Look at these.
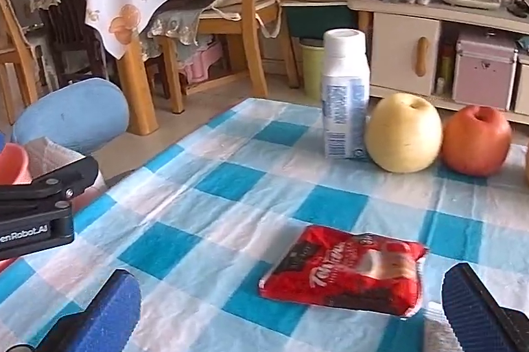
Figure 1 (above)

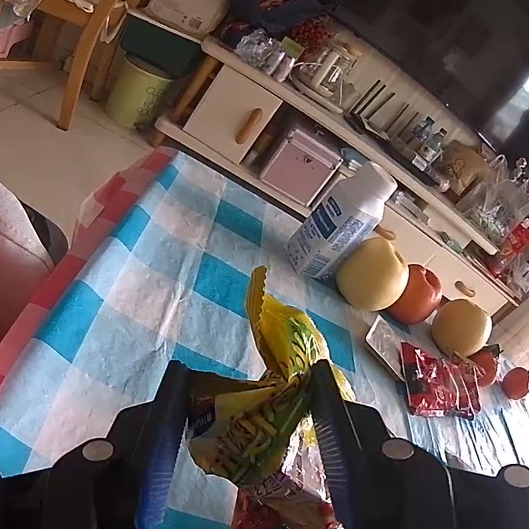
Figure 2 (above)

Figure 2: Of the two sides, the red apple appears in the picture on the right.
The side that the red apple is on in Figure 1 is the right.
